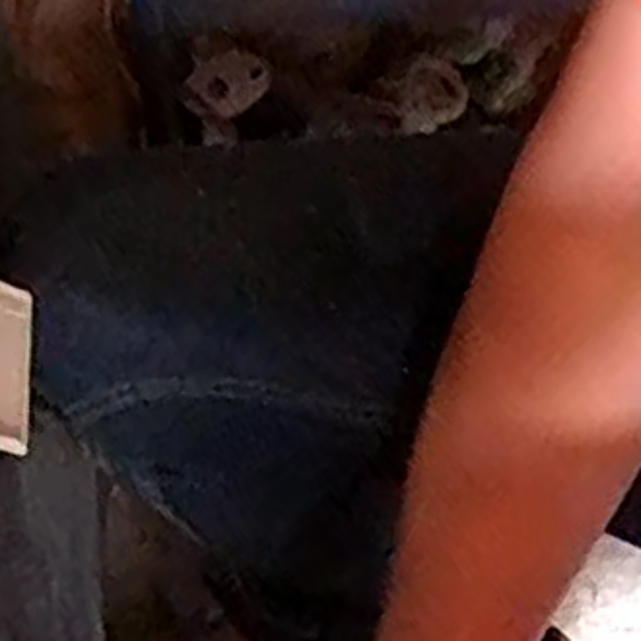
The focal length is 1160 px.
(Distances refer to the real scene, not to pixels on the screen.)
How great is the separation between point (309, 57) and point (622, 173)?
0.54 meters

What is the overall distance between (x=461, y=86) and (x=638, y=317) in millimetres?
504

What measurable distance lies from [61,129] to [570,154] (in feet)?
1.67

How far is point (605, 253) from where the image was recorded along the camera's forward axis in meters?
0.38

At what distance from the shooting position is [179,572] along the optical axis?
0.92 metres

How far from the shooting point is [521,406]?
394mm

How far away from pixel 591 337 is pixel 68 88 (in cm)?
51.4

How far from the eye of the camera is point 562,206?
373 millimetres

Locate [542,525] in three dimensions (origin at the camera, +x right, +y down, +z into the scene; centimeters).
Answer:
(7.9, 7.2, 40.9)

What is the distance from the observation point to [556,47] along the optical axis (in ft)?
2.82

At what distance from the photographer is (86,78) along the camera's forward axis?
811 mm

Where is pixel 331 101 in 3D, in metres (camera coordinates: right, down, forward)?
(0.009, -0.169, 0.895)

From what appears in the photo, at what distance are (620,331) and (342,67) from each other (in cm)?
54.1

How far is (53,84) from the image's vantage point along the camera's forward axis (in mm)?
794

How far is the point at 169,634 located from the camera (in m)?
0.91

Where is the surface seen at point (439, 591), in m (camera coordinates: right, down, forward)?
(0.042, 0.095, 0.411)

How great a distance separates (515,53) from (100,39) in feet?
1.00

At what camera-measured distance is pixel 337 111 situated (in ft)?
2.94
